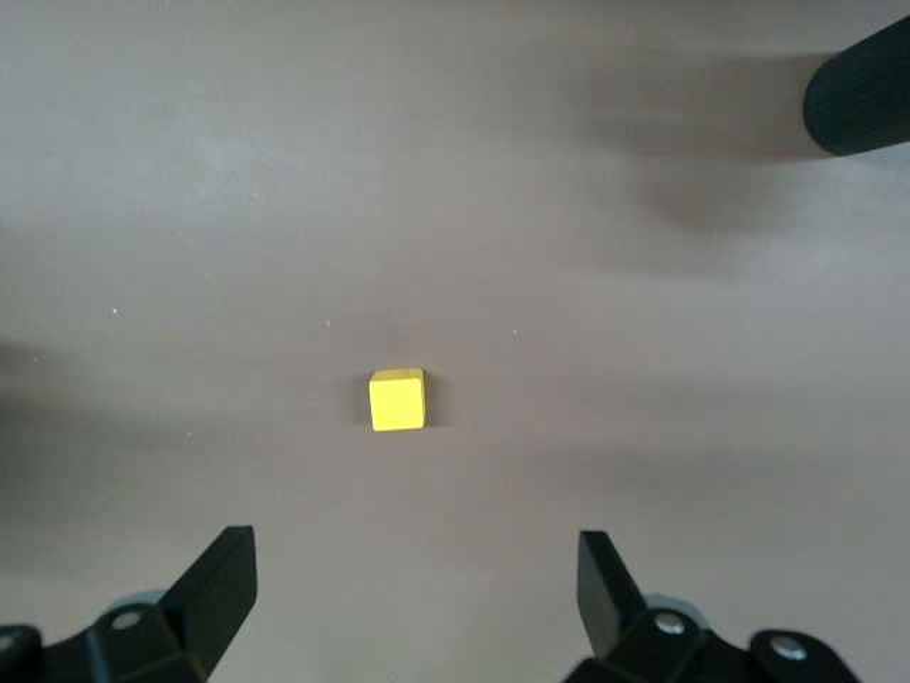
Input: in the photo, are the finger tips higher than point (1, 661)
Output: Yes.
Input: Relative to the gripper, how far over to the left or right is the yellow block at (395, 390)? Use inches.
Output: 1.8 inches left.
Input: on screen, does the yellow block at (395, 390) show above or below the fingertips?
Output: Above.
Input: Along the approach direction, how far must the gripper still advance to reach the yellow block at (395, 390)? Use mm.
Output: 360 millimetres.
